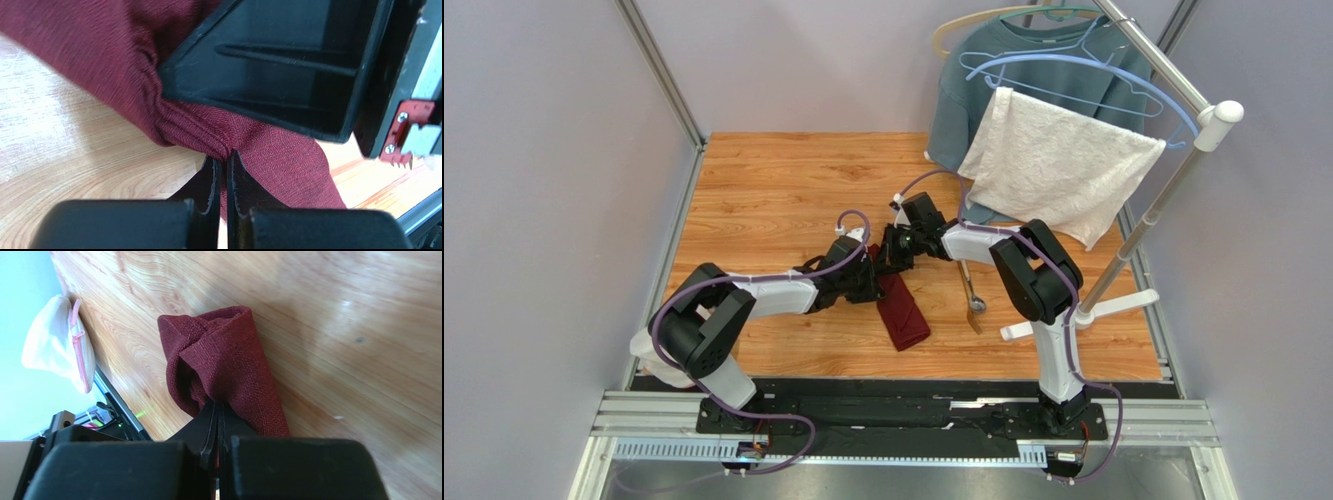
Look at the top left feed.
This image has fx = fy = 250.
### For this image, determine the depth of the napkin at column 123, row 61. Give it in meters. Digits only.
0.102

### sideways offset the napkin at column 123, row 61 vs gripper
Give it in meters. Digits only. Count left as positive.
0.042

